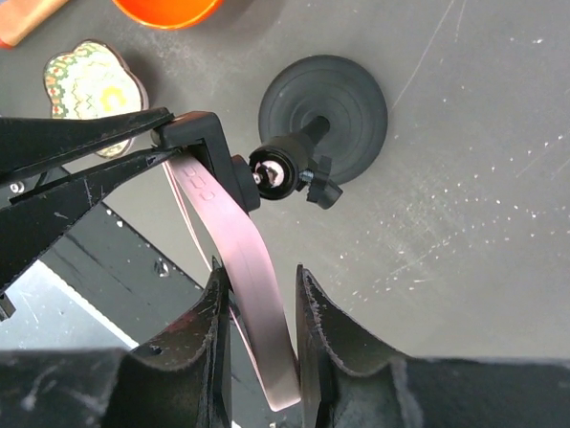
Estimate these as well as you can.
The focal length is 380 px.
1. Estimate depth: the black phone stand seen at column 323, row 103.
322 millimetres
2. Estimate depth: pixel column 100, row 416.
29 millimetres
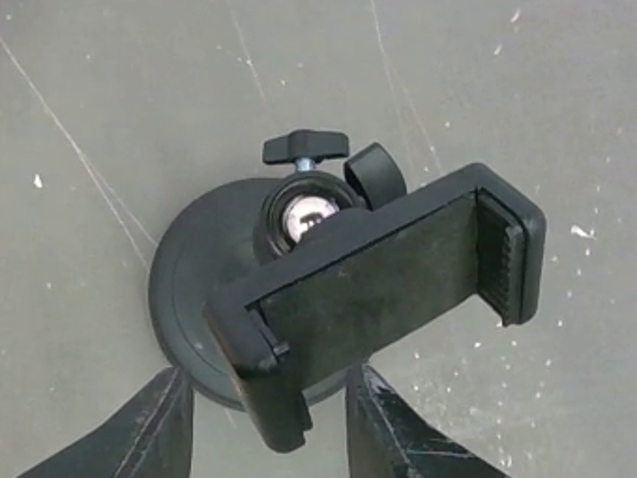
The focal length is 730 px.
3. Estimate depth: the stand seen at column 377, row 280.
159 millimetres
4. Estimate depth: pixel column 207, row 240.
341 millimetres
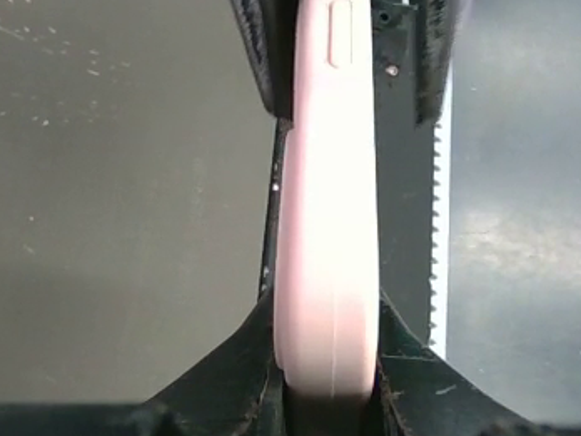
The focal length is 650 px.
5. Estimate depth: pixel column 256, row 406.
79 millimetres
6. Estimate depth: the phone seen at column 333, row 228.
86 millimetres
